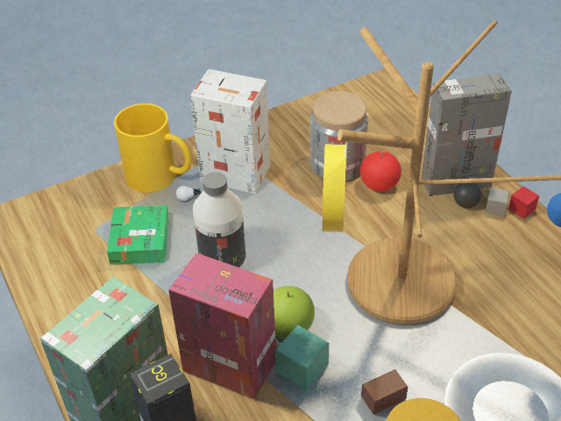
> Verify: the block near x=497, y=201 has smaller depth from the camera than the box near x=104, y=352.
no
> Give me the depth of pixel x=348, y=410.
98.2 centimetres
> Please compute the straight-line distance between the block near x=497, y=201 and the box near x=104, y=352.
62.0 centimetres
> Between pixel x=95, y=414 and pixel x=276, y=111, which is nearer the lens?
pixel x=95, y=414
